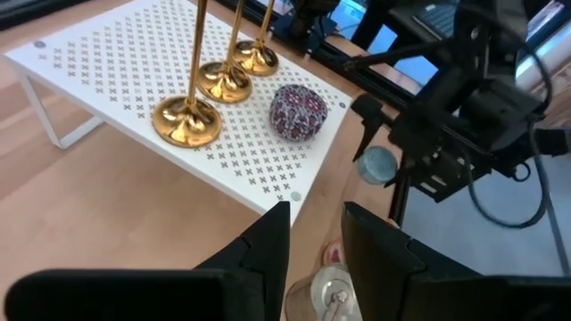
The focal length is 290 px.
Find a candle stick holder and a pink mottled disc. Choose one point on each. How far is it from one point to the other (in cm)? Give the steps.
Candle stick holder: pixel (187, 119), depth ≈ 28.3 cm
Pink mottled disc: pixel (298, 108), depth ≈ 30.7 cm
Gap across the image ≈ 11.1 cm
Depth gap = 30.7 - 28.3 = 2.4 cm
Straight-line distance = √(gap across the image² + depth gap²) = √(11.1² + 2.4²) = 11.4 cm
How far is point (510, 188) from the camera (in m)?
2.223
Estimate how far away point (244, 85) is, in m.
0.346
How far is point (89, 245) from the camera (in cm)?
34.1
